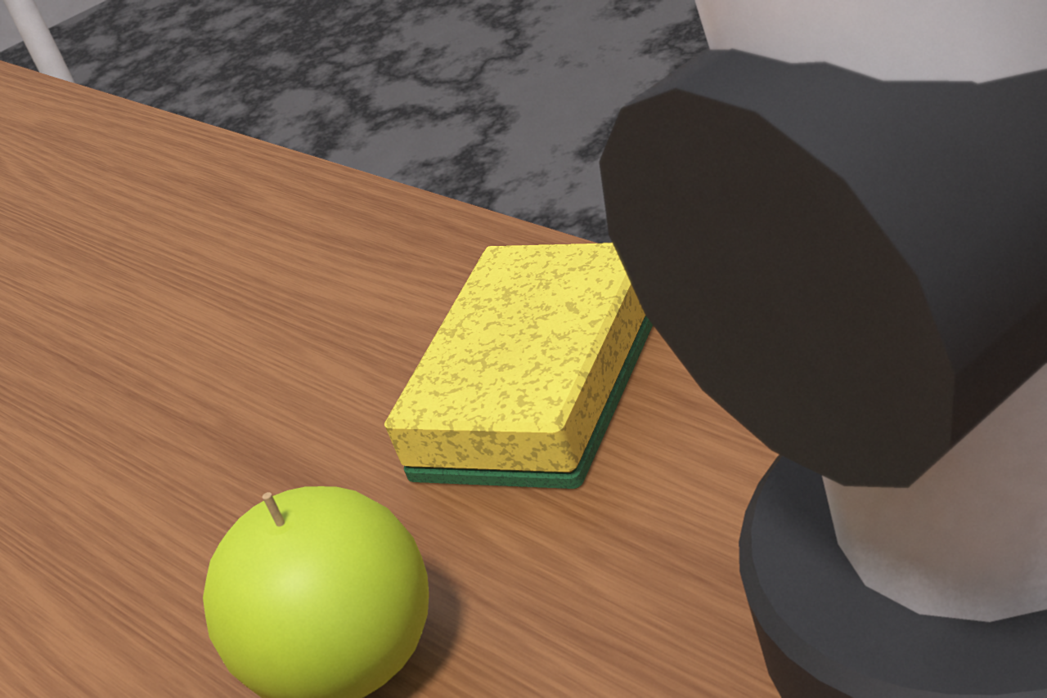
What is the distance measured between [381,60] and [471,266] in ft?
7.590

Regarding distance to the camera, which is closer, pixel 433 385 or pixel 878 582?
pixel 878 582

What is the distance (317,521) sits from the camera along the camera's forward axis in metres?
0.447

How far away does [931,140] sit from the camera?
301 mm

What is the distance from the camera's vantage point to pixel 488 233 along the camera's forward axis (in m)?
0.641

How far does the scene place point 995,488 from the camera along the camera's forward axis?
1.187ft

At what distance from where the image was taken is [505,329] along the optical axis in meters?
0.543

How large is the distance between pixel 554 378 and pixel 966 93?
22.8cm

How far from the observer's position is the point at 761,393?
358mm

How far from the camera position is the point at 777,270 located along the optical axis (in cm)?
32.6

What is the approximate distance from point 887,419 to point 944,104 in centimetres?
6.2

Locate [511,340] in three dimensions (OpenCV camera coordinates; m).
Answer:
(-0.004, -0.003, 0.538)

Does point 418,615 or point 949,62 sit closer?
point 949,62

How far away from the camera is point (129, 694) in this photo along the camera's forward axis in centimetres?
49.7

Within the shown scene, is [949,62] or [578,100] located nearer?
[949,62]

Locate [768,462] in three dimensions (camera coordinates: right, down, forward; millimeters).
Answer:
(72, 33, 500)

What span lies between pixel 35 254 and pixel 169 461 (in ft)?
0.612
